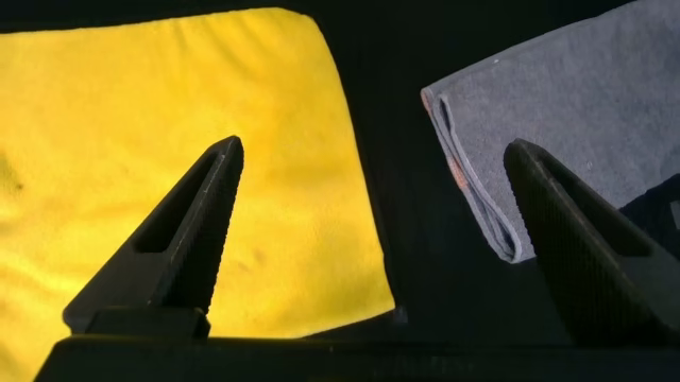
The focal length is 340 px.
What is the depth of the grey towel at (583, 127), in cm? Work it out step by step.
Actual size: about 18.3 cm
Opposite edges: (542, 35), (619, 206)
Size in pixels = sqrt((619 - 542)^2 + (206 - 35)^2) = 188 px
Distance = focal length * actual size / size in pixels = 340 * 18.3 / 188 = 33.1 cm
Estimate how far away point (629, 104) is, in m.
0.35
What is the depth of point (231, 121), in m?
0.27
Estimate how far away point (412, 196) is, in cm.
30.1
